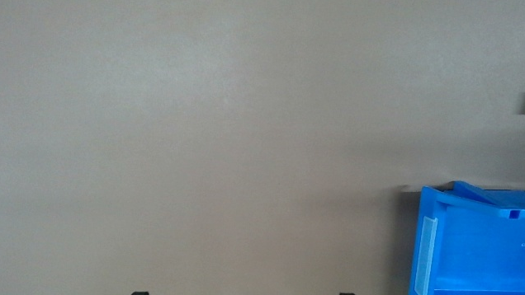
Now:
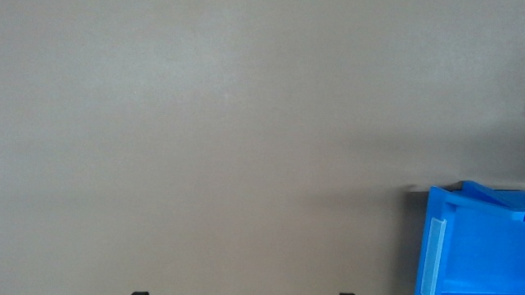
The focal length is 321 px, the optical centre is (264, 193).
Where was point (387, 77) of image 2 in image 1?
[380, 81]
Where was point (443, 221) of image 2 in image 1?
[435, 219]
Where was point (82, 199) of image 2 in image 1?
[85, 201]
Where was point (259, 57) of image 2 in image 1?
[257, 63]
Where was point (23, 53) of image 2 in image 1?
[30, 60]
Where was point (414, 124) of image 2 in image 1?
[406, 126]
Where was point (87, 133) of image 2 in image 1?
[91, 137]
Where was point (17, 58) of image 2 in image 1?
[25, 66]
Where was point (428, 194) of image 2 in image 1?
[420, 193]
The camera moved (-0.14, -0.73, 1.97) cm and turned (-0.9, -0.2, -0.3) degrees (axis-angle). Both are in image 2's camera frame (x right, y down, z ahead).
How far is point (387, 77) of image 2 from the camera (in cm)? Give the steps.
In image 1: (380, 81)
Lens distortion: small
Corrected for the turn = (380, 81) rotated by (0.9, 0.2, 0.3) degrees = (383, 76)
Shift in x = 383 − 387 = -4 px, too small to triangulate
Depth by eye ≈ 50.8 cm
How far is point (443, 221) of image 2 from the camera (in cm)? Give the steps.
In image 1: (435, 219)
Lens distortion: small
Corrected for the turn = (435, 219) rotated by (0.9, 0.2, 0.3) degrees = (436, 215)
Shift in x = 436 − 443 = -7 px, too small to triangulate
Depth by eye ≈ 50.7 cm
